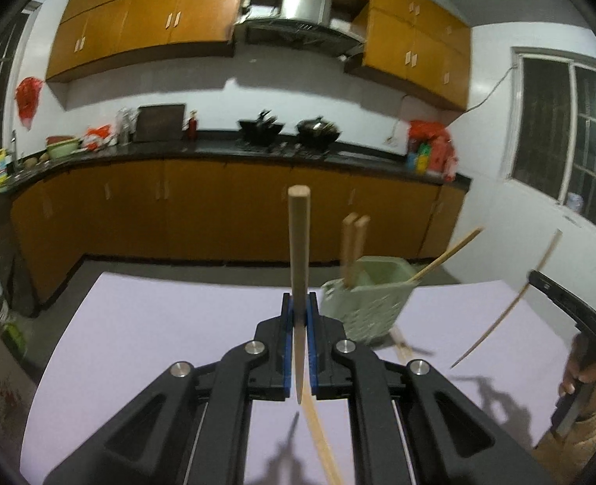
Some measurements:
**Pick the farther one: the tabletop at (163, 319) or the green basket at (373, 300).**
The tabletop.

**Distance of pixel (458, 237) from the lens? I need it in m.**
1.85 m.

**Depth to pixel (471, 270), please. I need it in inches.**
66 in.

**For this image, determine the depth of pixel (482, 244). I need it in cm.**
157 cm.

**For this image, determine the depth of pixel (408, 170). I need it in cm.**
171 cm.

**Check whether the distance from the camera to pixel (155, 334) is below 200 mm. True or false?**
False.

